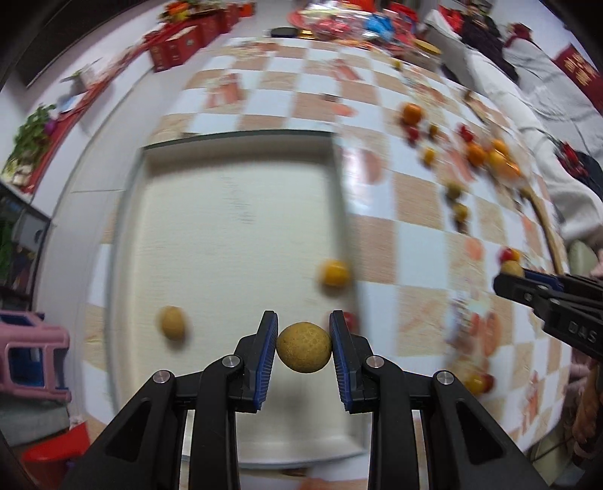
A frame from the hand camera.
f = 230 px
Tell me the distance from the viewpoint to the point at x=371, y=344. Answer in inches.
Close to 7.3 in.

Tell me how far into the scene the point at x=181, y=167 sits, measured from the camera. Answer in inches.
It's roughly 8.5 in from the lens.

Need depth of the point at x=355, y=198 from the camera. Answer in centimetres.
Maybe 22.5 cm.

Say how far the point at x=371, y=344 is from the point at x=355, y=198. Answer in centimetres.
Around 14.0 cm, point to point.

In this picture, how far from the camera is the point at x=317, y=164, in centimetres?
Roughly 23.0 cm from the viewpoint.

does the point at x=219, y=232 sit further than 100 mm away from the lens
Yes

